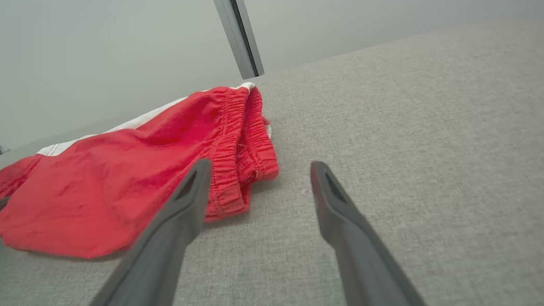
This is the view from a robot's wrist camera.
quick check: point (366, 87) or the waistband near (238, 140) closer to cam?
=> waistband near (238, 140)
Need the closer of point (494, 135) and point (94, 1) to the camera.
=> point (494, 135)
Point (383, 26) — depth (inches)?
=> 23.2
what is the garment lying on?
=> a grey fabric-like surface
Give me the direct distance from point (353, 118) to point (138, 269). Use inches.
=> 7.9
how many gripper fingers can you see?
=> two
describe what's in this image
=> A red piece of clothing with a gathered elastic band and white edging lies on a grey surface, with two dark gripper fingers in the foreground and a pale panel behind.
